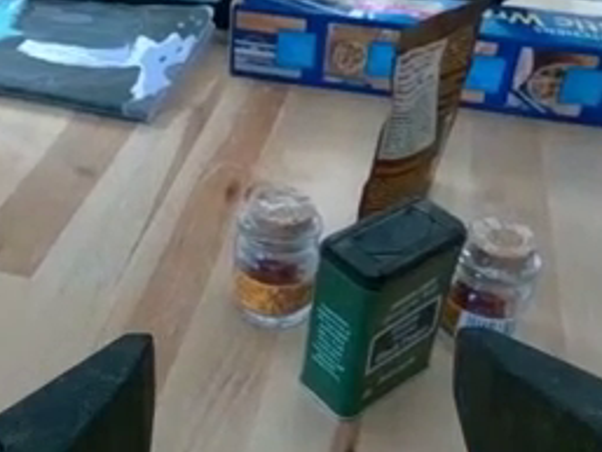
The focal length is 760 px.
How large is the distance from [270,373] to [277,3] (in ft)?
0.97

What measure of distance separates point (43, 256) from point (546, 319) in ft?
0.86

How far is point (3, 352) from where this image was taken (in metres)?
0.34

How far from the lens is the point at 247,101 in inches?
21.33

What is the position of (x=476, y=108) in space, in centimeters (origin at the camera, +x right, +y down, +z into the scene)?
(12.4, -8.4, 55.8)

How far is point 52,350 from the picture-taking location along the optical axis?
34.3 cm

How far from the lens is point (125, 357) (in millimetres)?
92

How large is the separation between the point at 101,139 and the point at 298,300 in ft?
0.66

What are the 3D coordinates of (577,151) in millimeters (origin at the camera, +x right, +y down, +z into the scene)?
(183, -50, 526)

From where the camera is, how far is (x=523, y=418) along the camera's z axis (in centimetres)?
8.7

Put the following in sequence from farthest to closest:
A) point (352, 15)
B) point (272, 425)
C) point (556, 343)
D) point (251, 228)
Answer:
point (352, 15), point (556, 343), point (251, 228), point (272, 425)

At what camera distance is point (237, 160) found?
0.48 meters

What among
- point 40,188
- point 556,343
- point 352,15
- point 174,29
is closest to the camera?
point 556,343

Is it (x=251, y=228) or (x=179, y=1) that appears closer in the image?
(x=251, y=228)

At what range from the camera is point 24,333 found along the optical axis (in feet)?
1.14

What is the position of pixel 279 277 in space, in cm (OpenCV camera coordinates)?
(-1.1, 2.4, 35.3)

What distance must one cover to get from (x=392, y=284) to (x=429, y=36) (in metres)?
0.15

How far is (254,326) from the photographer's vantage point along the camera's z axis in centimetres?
36.9

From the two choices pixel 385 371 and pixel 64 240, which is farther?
pixel 64 240

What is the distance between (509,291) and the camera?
34.3 cm

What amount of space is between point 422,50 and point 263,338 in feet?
0.53

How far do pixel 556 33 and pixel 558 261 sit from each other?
0.18 m
